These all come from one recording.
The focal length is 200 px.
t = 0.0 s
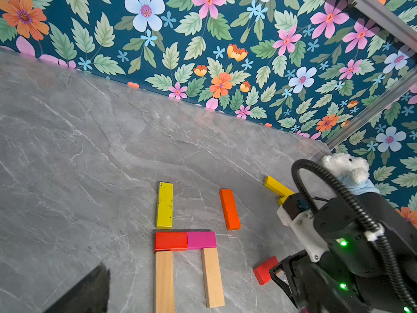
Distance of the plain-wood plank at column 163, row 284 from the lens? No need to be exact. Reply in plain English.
The estimated depth of the plain-wood plank at column 163, row 284 from the camera is 0.32 m.

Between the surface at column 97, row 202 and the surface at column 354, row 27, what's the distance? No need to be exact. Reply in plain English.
The Euclidean distance from the surface at column 97, row 202 to the surface at column 354, row 27 measures 0.73 m.

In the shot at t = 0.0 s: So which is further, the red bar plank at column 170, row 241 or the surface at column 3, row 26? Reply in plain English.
Given the red bar plank at column 170, row 241 and the surface at column 3, row 26, the farther one from the lens is the surface at column 3, row 26.

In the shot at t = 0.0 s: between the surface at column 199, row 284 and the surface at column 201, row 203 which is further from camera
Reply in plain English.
Of the surface at column 199, row 284 and the surface at column 201, row 203, the one with the larger depth is the surface at column 201, row 203.

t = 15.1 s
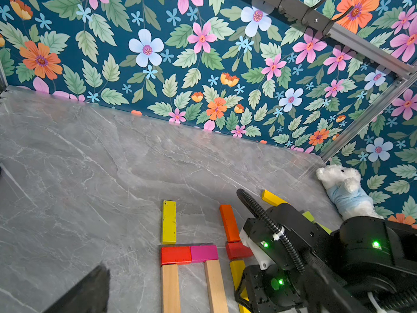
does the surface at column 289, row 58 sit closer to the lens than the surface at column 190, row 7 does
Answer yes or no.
No.

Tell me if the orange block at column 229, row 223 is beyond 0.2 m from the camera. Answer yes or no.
Yes.

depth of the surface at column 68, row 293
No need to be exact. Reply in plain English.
The camera sees the surface at column 68, row 293 at a depth of 0.07 m.

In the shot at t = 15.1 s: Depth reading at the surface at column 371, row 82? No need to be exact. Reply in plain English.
Seen from the camera, the surface at column 371, row 82 lies at a depth of 0.69 m.

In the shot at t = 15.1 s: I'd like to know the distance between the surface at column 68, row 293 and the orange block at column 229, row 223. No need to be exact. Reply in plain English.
The distance of the surface at column 68, row 293 from the orange block at column 229, row 223 is about 0.43 m.

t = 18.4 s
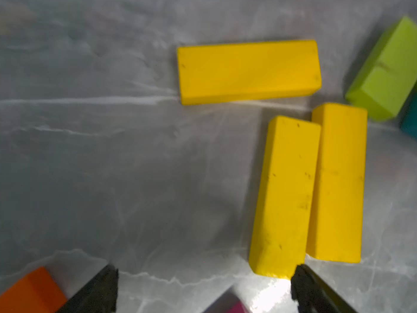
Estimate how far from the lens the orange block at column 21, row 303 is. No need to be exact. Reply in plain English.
The camera is separated from the orange block at column 21, row 303 by 0.11 m.

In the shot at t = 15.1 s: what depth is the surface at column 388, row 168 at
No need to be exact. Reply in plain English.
From where the picture was taken, the surface at column 388, row 168 is about 0.72 m away.

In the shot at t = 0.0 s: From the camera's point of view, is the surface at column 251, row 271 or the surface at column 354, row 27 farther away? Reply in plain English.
Between the surface at column 354, row 27 and the surface at column 251, row 271, the one lying at greater depth is the surface at column 354, row 27.

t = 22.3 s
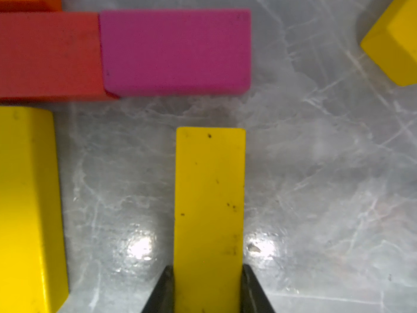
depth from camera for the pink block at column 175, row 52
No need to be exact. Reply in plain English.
The camera is separated from the pink block at column 175, row 52 by 0.08 m.

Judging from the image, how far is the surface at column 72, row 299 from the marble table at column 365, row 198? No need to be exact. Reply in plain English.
distance from the surface at column 72, row 299 to the marble table at column 365, row 198 is roughly 0.16 m

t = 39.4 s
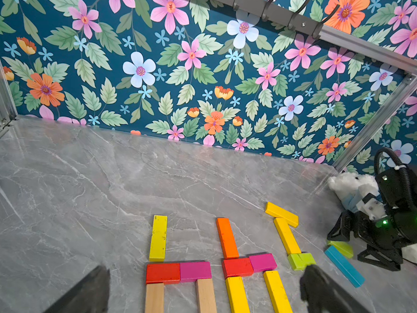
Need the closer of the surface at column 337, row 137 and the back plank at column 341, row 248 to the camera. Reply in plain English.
Between the surface at column 337, row 137 and the back plank at column 341, row 248, the lens is nearest to the back plank at column 341, row 248.

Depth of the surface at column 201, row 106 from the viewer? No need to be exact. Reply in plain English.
The photo places the surface at column 201, row 106 at a depth of 0.64 m.

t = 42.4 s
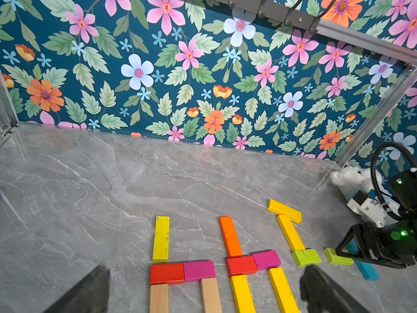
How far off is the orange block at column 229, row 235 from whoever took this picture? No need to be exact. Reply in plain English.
The photo places the orange block at column 229, row 235 at a depth of 0.44 m.

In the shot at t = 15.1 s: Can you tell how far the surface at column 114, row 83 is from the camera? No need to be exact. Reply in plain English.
Judging by eye, the surface at column 114, row 83 is 0.58 m from the camera.

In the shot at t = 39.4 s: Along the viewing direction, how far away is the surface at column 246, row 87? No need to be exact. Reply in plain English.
The range from the camera to the surface at column 246, row 87 is 0.61 m.

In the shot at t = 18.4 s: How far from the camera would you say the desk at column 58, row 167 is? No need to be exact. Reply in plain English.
Measured from the camera, the desk at column 58, row 167 is 0.13 m away.

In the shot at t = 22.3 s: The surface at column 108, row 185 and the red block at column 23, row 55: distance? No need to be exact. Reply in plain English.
Straight-line distance, the surface at column 108, row 185 to the red block at column 23, row 55: 0.06 m.

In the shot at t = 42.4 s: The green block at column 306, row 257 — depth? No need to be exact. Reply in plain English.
The camera is separated from the green block at column 306, row 257 by 0.45 m.

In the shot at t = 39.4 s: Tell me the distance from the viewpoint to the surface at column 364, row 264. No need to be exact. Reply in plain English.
The camera sees the surface at column 364, row 264 at a depth of 0.51 m.

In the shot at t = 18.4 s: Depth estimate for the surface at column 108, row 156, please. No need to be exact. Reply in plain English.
The estimated depth of the surface at column 108, row 156 from the camera is 0.13 m.

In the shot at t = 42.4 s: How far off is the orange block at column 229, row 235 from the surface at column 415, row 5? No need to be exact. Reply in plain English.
The actual distance between the surface at column 415, row 5 and the orange block at column 229, row 235 is close to 0.73 m.

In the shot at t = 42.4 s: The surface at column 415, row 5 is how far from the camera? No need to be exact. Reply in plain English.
The z-distance from the camera to the surface at column 415, row 5 is 0.52 m.

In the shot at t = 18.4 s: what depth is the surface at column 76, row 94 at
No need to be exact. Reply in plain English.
Looking through the camera, the surface at column 76, row 94 is about 0.13 m away.

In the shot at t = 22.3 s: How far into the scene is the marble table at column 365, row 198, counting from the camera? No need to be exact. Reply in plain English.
The estimated depth of the marble table at column 365, row 198 from the camera is 0.10 m.

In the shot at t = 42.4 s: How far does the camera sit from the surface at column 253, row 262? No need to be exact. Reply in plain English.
From where the picture was taken, the surface at column 253, row 262 is about 0.41 m away.

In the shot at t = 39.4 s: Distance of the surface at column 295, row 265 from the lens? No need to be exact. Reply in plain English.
The distance between the camera and the surface at column 295, row 265 comes out to 0.44 m.

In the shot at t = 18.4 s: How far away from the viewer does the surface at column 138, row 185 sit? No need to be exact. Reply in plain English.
The distance from the camera to the surface at column 138, row 185 is 0.13 m.

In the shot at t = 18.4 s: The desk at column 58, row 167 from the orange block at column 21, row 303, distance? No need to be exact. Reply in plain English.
The Euclidean distance from the desk at column 58, row 167 to the orange block at column 21, row 303 measures 0.07 m.

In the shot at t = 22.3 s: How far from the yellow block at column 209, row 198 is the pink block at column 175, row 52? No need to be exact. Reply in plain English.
The estimated distance from the yellow block at column 209, row 198 to the pink block at column 175, row 52 is 0.06 m.

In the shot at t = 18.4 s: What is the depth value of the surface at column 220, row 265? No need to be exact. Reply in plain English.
The surface at column 220, row 265 appears at a camera distance of 0.13 m.

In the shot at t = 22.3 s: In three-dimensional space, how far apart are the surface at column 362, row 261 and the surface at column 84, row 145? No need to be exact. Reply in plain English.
The Euclidean distance from the surface at column 362, row 261 to the surface at column 84, row 145 measures 0.16 m.

